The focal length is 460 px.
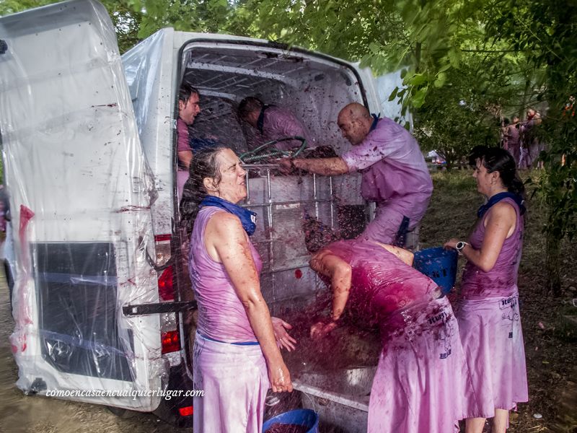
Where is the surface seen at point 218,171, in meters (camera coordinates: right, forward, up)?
(-0.33, 2.18, 0.21)

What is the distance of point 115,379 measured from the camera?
2.62 m

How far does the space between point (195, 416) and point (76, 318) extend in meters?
1.08

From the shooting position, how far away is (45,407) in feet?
11.8

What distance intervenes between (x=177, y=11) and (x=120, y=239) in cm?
340

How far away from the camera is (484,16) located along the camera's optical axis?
8.67 ft

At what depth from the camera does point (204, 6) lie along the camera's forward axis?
5773 millimetres

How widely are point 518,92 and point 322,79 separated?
158cm

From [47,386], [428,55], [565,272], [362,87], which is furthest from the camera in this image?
[565,272]

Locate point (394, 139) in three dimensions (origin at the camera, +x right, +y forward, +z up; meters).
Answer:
(0.86, 3.71, 0.62)

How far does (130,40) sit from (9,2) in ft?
7.51

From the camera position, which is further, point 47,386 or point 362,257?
point 47,386

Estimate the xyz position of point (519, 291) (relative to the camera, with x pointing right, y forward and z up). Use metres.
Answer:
(2.73, 5.41, -0.88)

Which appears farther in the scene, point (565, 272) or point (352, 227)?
point (565, 272)

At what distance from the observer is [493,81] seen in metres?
3.25

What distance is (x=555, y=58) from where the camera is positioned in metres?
2.65

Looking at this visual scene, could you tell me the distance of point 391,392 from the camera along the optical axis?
2.24 m

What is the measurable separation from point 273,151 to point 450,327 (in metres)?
1.98

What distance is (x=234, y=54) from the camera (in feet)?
10.9

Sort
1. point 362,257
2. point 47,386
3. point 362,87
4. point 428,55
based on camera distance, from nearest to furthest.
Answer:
point 428,55 < point 362,257 < point 47,386 < point 362,87

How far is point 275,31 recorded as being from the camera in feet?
10.4

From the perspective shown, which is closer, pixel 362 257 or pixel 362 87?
pixel 362 257

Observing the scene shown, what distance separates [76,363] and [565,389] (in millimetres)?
3479
